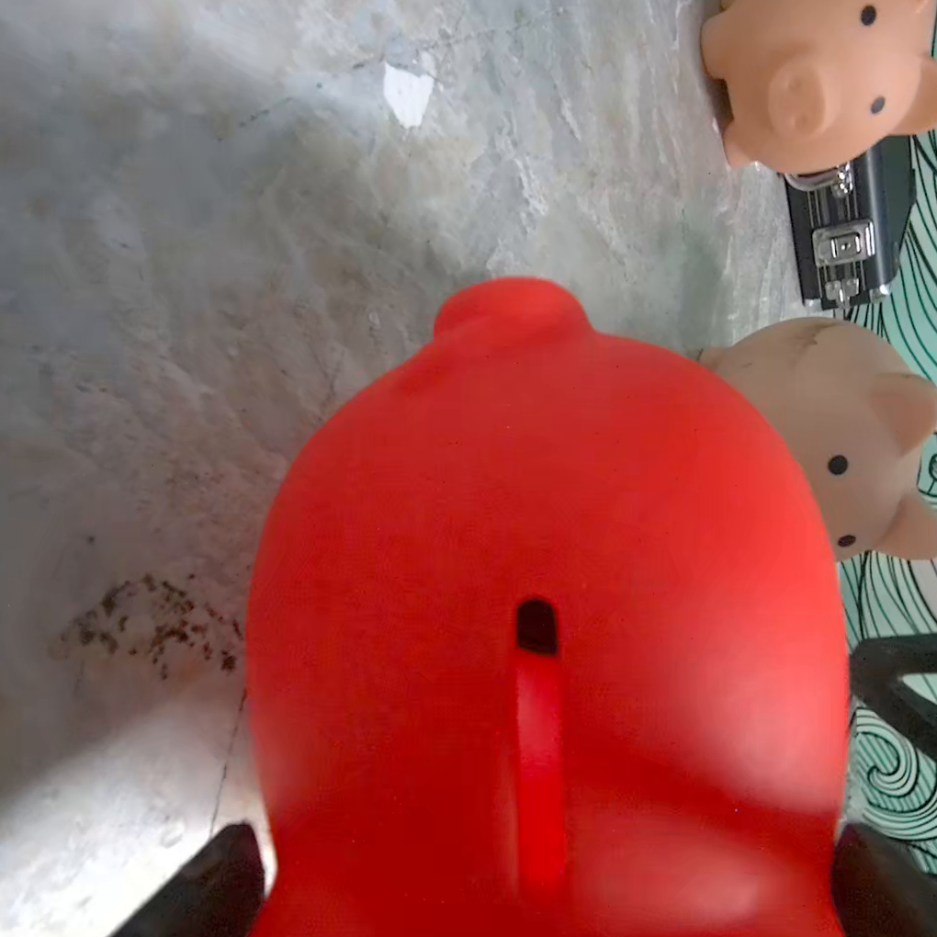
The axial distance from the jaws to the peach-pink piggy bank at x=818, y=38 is 289 millimetres.
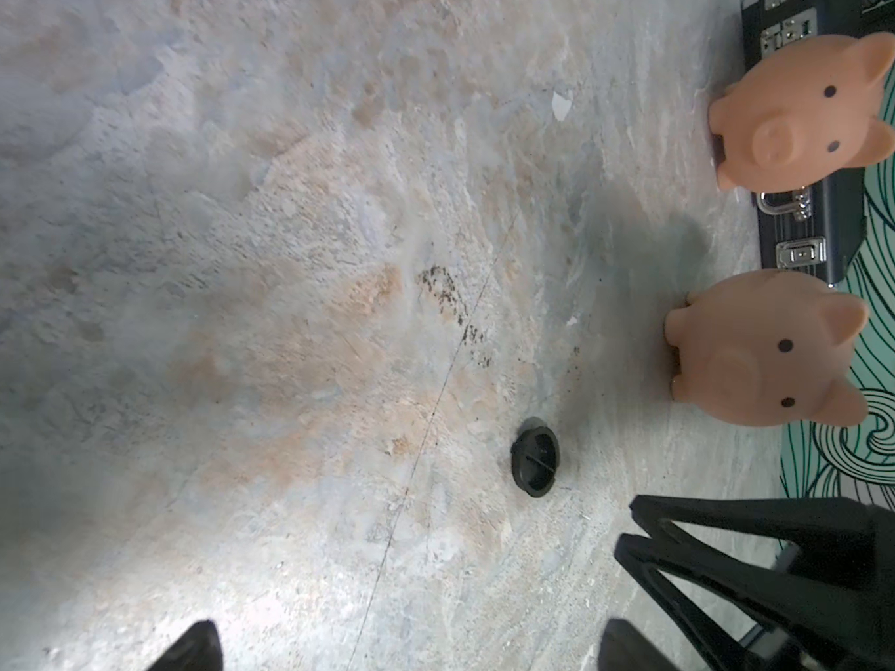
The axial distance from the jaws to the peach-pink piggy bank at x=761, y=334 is 211 millimetres.
